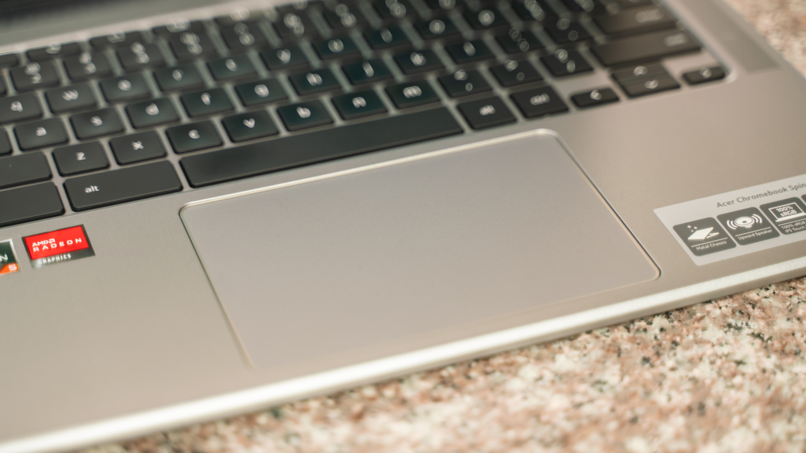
Please, the length of the red amd sticker at pixel x=58, y=246? Roughly 1.8 cm
Estimate the distance that separates the red amd sticker at pixel x=58, y=246 and the alt key at pixel x=486, y=113. Roughly 14.4 cm
Let me know the length of the alt key at pixel x=486, y=113. Roughly 1.9 cm
